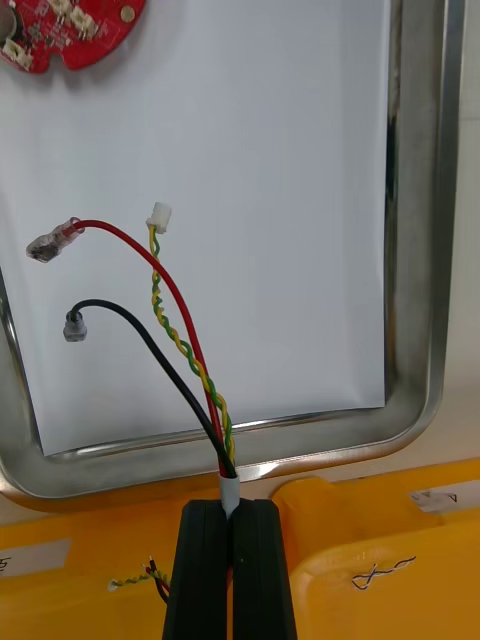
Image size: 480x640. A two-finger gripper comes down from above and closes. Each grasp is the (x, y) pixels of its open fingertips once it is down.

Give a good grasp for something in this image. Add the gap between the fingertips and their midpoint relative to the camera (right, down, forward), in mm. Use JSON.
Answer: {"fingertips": [[47, 314], [109, 323]], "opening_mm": 32, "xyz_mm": [-82, 0, 213]}

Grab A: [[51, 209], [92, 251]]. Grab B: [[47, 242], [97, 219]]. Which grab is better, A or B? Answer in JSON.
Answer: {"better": "A", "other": "too_narrow"}

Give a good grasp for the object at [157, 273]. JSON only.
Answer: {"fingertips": [[162, 377], [247, 423]]}

